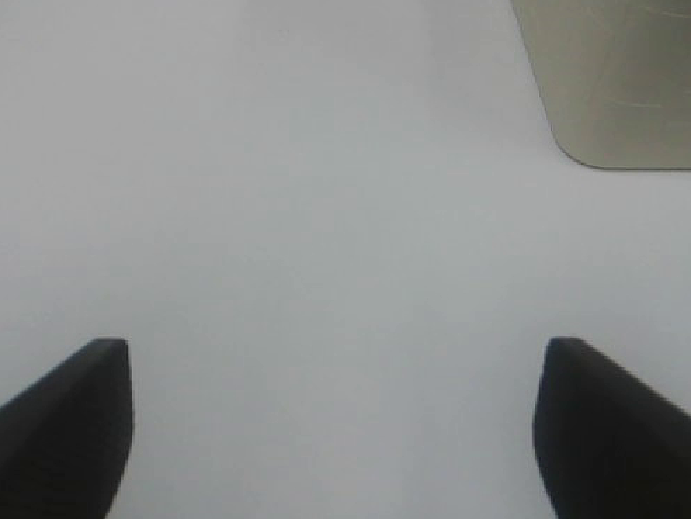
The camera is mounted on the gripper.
From this vantage point, how far off is the point at (547, 10)? Tell me briefly. -> The z-distance from the camera to the point at (547, 10) is 47 cm.
What's the distance from my viewpoint to the point at (254, 287)? Tell me briefly. -> The camera is separated from the point at (254, 287) by 39 cm.
Check: the point at (106, 142) nearer than 70 cm to camera? -> yes
Let me know the depth of the point at (490, 429). Tell me briefly. -> The estimated depth of the point at (490, 429) from the camera is 35 cm.
How far does the camera sit from the point at (482, 439)? Tell me briefly. -> The point at (482, 439) appears at a camera distance of 35 cm.
